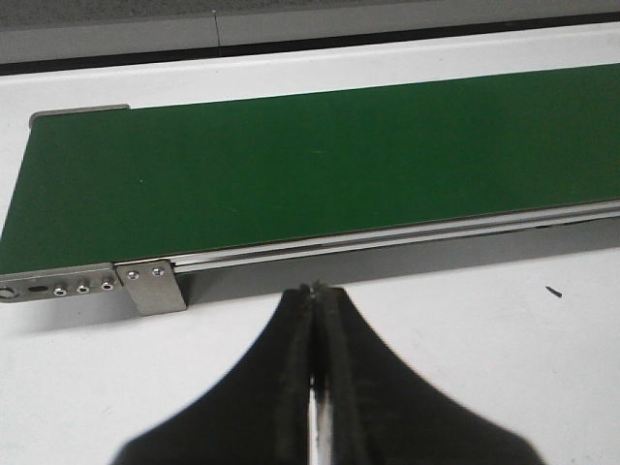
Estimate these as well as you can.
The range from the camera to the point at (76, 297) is 36.4 centimetres.
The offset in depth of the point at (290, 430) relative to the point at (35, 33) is -43.8 centimetres.
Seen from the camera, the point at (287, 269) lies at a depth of 38.4 centimetres.
